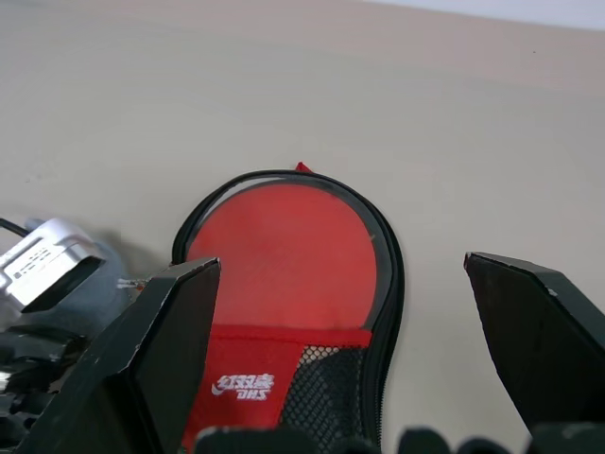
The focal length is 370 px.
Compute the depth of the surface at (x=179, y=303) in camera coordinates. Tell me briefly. Maybe 7.3 cm.
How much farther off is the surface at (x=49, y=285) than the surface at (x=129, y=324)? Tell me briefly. Roughly 11.5 cm.
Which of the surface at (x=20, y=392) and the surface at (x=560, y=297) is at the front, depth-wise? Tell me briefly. The surface at (x=560, y=297) is the nearer one.
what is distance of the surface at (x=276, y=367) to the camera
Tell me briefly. It's 24.0 cm away.
